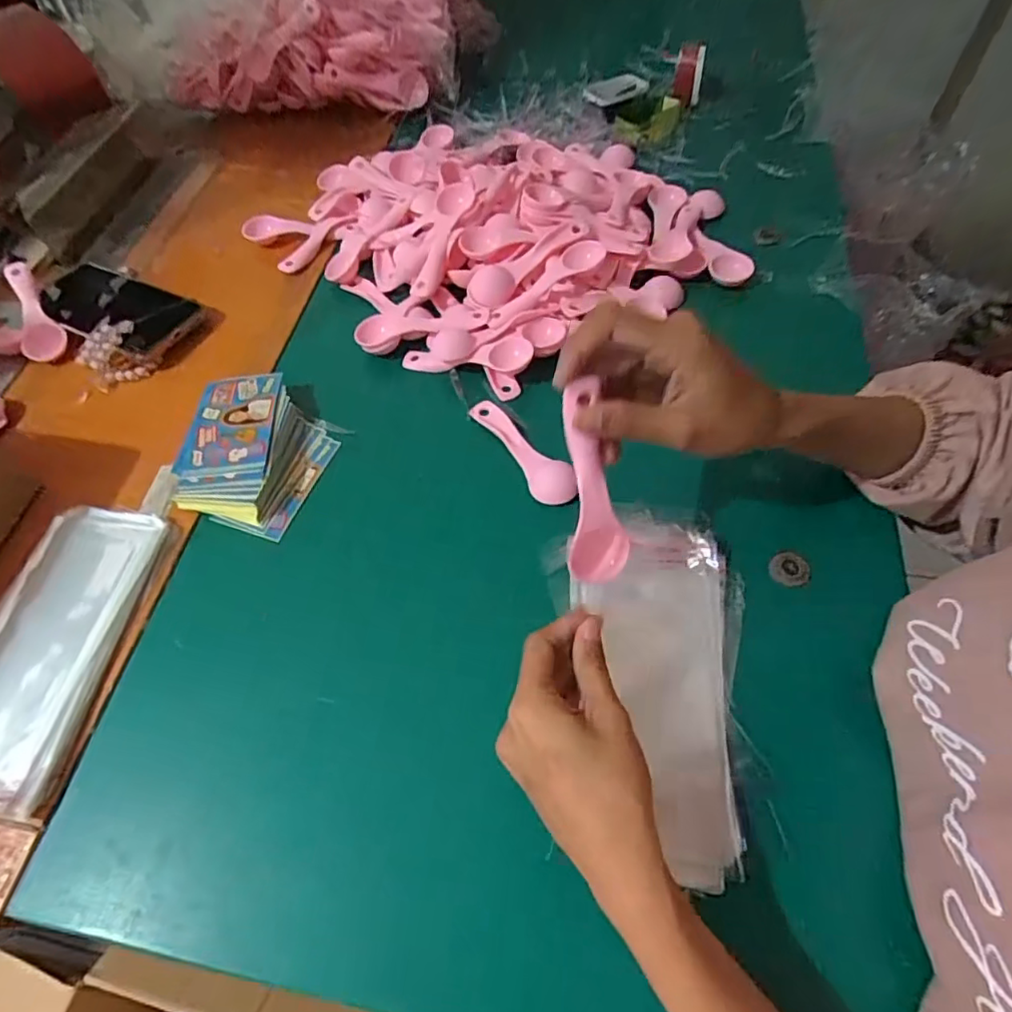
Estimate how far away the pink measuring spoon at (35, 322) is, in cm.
51.9
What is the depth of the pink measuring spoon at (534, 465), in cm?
42.6
